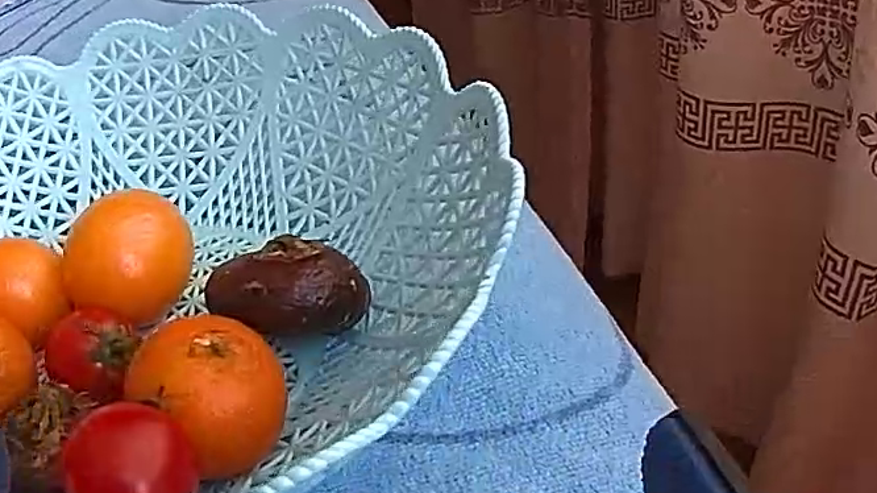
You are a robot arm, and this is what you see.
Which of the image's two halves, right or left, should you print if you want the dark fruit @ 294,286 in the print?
Left

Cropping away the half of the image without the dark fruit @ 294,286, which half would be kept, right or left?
Left

